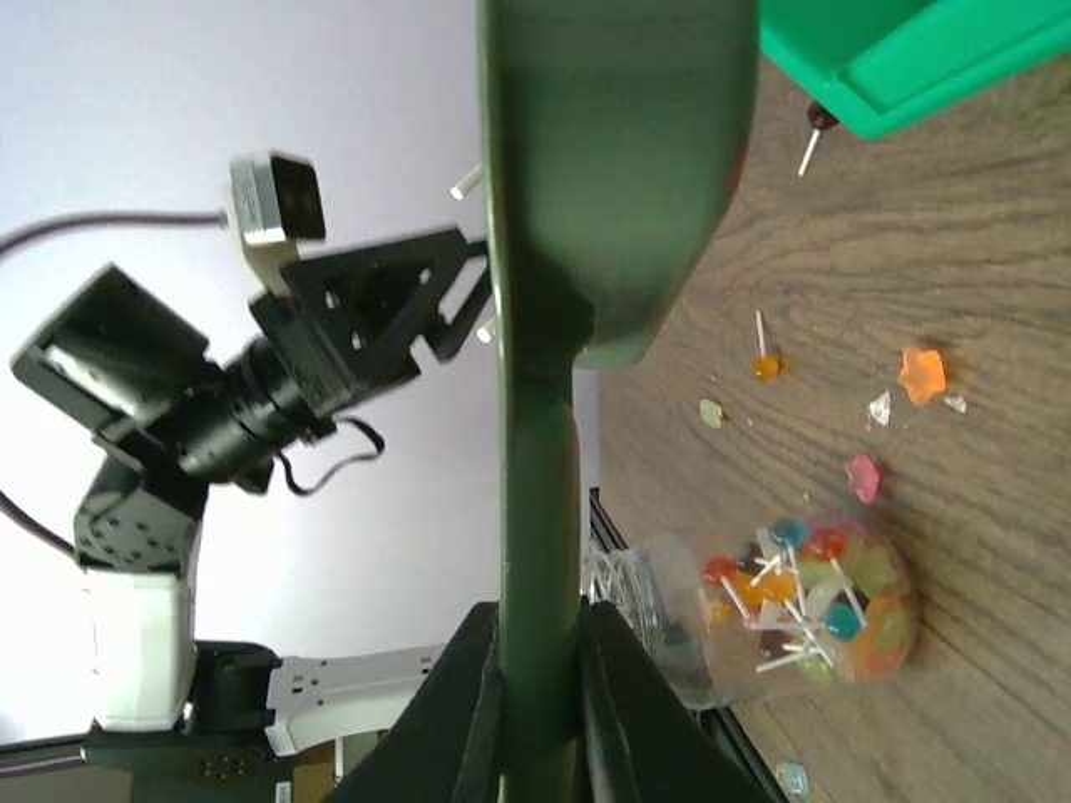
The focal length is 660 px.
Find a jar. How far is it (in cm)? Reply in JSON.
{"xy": [805, 606], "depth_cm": 26.9}
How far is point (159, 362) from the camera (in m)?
0.321
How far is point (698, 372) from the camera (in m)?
0.475
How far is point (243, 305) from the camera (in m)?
0.753
